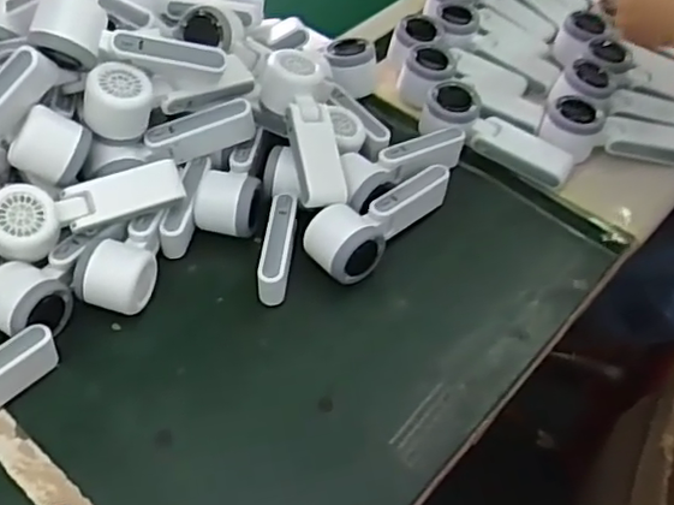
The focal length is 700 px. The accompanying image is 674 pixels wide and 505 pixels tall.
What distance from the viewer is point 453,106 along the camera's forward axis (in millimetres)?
740

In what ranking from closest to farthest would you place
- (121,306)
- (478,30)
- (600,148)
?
1. (121,306)
2. (600,148)
3. (478,30)

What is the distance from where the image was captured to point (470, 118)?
74.8cm

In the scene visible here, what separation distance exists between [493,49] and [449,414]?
1.583ft

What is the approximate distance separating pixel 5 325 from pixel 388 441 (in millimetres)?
323

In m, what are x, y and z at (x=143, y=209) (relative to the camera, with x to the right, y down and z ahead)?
(-0.170, -0.038, 0.608)

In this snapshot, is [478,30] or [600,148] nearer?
[600,148]

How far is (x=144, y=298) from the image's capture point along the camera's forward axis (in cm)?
60.4

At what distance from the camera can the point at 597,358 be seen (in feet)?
3.586

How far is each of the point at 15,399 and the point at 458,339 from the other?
0.375 m

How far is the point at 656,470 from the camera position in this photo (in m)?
0.703

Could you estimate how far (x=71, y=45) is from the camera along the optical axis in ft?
1.956

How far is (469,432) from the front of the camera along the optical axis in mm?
564

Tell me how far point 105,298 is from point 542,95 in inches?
21.41

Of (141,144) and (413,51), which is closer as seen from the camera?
(141,144)

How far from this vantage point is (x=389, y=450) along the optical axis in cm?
54.2

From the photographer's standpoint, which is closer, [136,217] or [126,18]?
[136,217]

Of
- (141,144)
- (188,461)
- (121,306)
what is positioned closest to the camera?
(188,461)

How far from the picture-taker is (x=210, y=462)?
517 millimetres

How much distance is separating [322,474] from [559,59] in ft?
1.905

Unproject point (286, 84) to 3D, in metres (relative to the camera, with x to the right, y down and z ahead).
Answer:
(-0.048, -0.158, 0.662)

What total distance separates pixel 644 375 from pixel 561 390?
8.61 inches

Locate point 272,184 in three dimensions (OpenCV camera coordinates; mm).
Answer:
(-63, -66, 675)
